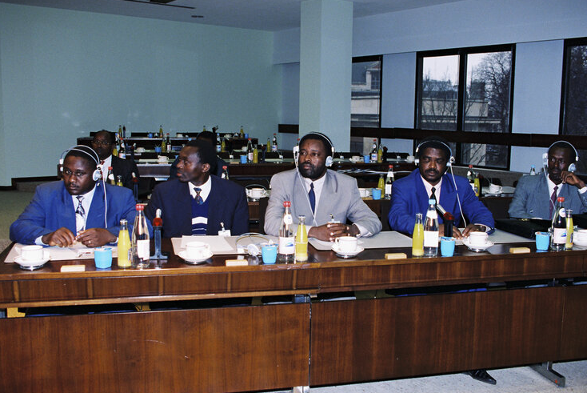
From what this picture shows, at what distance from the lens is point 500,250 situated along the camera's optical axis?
9.28 feet

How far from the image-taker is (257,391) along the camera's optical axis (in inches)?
109

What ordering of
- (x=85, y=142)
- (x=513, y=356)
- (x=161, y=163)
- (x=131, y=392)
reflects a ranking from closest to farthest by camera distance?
1. (x=131, y=392)
2. (x=513, y=356)
3. (x=161, y=163)
4. (x=85, y=142)

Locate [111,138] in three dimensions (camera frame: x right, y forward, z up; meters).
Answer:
(-1.73, 5.58, 0.56)

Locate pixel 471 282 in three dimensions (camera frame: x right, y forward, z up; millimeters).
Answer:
(841, 2763, -408)

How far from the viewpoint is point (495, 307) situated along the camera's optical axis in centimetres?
287

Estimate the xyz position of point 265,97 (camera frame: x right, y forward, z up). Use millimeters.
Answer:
(-611, 12963, 2198)

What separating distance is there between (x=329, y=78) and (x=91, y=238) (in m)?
6.80

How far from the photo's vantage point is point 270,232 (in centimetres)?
325

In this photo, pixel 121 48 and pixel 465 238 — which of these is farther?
pixel 121 48

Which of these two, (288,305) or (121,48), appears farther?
(121,48)

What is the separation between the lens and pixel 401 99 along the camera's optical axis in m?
10.1

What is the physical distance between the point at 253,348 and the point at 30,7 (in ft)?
30.6

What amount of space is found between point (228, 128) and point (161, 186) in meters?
9.33

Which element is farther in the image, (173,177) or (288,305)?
(173,177)

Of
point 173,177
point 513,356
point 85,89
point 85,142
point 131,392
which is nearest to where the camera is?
point 131,392

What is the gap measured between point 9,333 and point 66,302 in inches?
10.0

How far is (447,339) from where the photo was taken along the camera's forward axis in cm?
283

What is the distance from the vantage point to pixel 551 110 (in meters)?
7.81

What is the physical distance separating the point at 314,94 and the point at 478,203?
19.1 ft

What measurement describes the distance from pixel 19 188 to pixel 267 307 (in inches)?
346

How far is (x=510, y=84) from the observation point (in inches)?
331

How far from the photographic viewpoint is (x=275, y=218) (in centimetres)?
332
